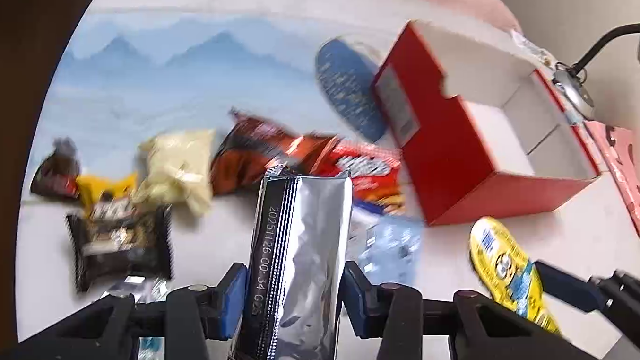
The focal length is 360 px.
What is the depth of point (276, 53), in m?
0.430
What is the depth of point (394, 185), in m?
0.329
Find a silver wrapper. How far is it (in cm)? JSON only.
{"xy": [288, 329], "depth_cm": 12.6}
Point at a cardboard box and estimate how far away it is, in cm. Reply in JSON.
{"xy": [462, 123], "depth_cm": 30.0}
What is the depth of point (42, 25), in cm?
132.6
